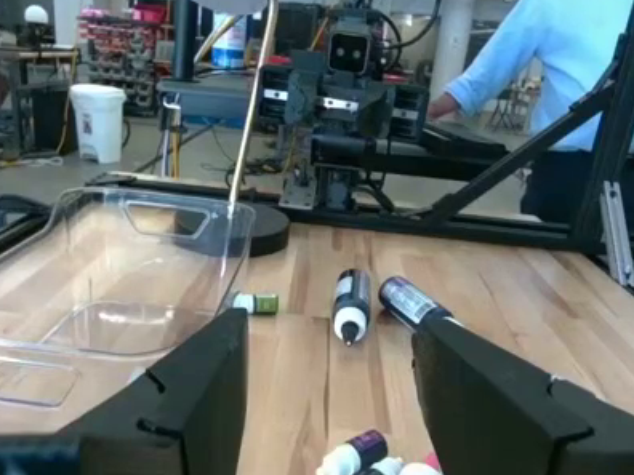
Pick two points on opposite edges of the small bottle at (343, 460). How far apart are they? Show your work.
True size ≈ 4.7 cm
Endpoints: (318, 474), (384, 439)
Apparent size = √((384 − 318)² + (474 − 439)²) = 75 px
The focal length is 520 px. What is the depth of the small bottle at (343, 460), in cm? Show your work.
Distance = focal length × true size ÷ apparent size = 520 × 4.7 ÷ 75 = 32.6 cm
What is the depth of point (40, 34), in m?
3.767
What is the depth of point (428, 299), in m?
0.486
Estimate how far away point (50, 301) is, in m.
0.437
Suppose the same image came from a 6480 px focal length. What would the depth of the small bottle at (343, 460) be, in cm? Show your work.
Distance = focal length × true size ÷ apparent size = 6480 × 4.7 ÷ 75 = 406.1 cm
